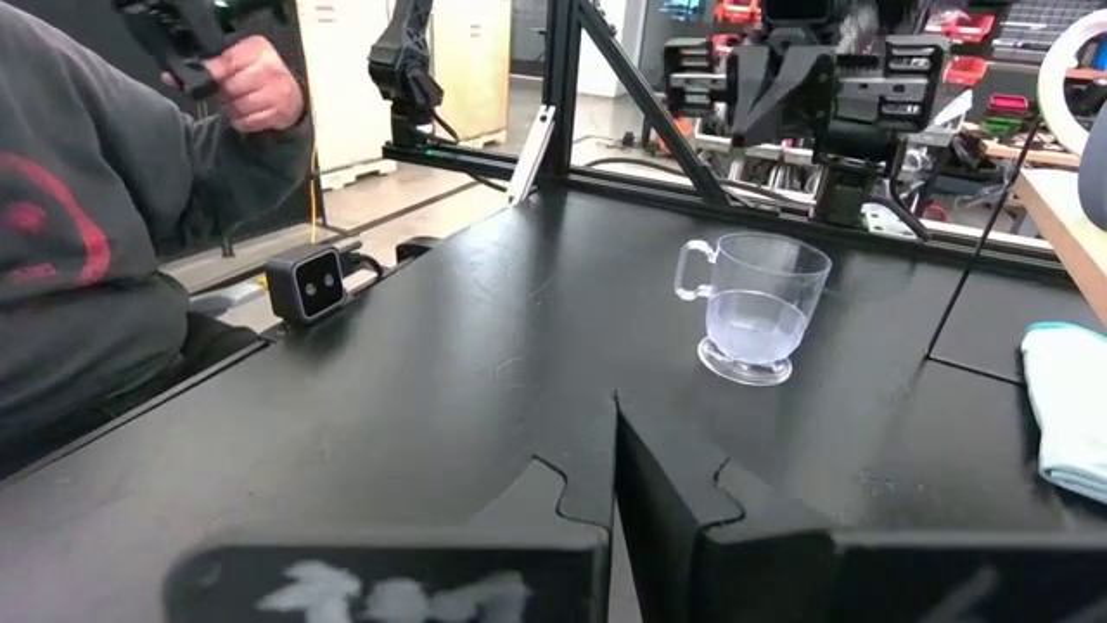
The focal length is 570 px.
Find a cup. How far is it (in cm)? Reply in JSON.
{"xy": [767, 322], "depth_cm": 36.4}
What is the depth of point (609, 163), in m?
0.81
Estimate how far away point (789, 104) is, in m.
0.38
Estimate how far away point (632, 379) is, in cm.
37.4
